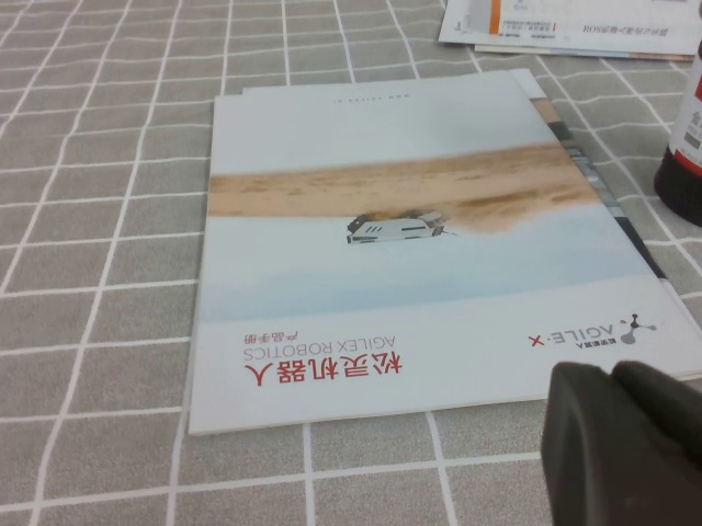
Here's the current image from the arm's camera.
[request] What's the z-distance of the spot at pixel 590,259 from the camera?
[reply] about 31.9 centimeters
[request] Along the optical axis, what's the offset from the spot at pixel 601,318 to the spot at pixel 252,35?
[reply] about 27.2 centimeters
[request] Estimate, in the real 3D scene, the distance from the spot at pixel 252,35 to the spot at pixel 32,213.
[reply] about 25.7 centimeters
[request] Answer this for the image: the spot at pixel 449,133 closer to the camera than the spot at pixel 505,206?
[reply] no
[request] Find the depth of the spot at pixel 32,213.
[reply] about 39.2 centimeters
